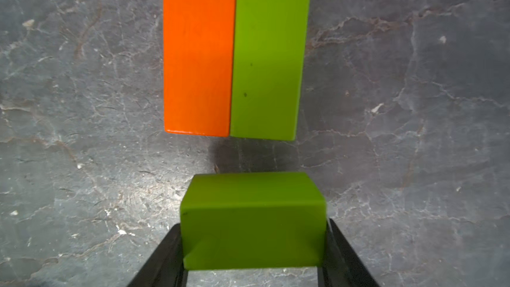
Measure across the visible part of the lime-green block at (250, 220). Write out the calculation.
True size ~ 6.0 cm
Edge pixels: (180, 222), (326, 218)
Size in pixels = sqrt((326 - 180)**2 + (222 - 218)**2) = 146 px
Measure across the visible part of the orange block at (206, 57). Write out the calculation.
True size ~ 3.0 cm
Edge pixels: (164, 56), (232, 59)
Size in pixels = sqrt((232 - 164)**2 + (59 - 56)**2) = 68 px
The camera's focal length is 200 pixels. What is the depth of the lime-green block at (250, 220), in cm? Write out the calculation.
Depth = focal length * true size / size in pixels = 200 * 6.0 / 146 = 8.2 cm
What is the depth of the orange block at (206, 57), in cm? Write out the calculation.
Depth = focal length * true size / size in pixels = 200 * 3.0 / 68 = 8.8 cm
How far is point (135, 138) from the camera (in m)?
0.123
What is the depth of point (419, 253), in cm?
13.5
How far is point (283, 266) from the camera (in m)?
0.085
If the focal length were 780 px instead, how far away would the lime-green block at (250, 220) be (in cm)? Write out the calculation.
Depth = focal length * true size / size in pixels = 780 * 6.0 / 146 = 32.1 cm
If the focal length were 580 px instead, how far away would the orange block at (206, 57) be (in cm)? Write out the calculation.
Depth = focal length * true size / size in pixels = 580 * 3.0 / 68 = 25.6 cm
